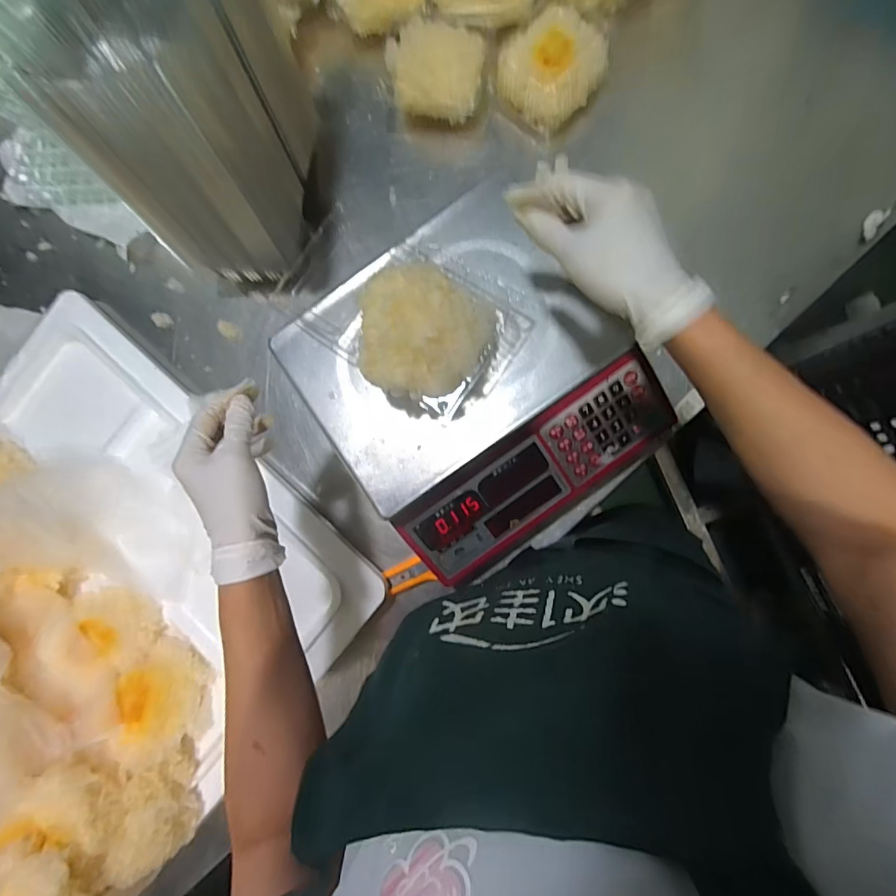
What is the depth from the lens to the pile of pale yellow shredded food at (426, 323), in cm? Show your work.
Edges: (417, 261), (417, 400)
True span parallel to the image plane ≈ 12.3 cm
Span in pixels = 400 − 261 = 139 px
Focal length ≈ 470 px
Depth = focal length × true span ÷ span in pixels = 470 × 12.3 ÷ 139 = 41.6 cm
